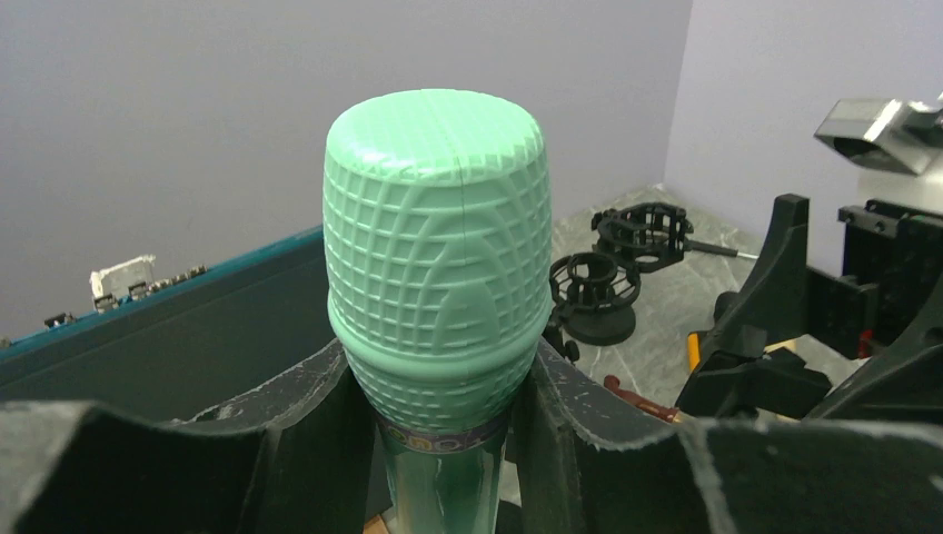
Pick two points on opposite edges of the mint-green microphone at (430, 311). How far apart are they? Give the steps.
Actual size: about 4.2 cm
Opposite edges: (328, 311), (549, 311)
Apparent size = 549 - 328 = 221 px
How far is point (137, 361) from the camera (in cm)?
35.5
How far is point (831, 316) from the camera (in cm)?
30.3
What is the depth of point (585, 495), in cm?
6.3
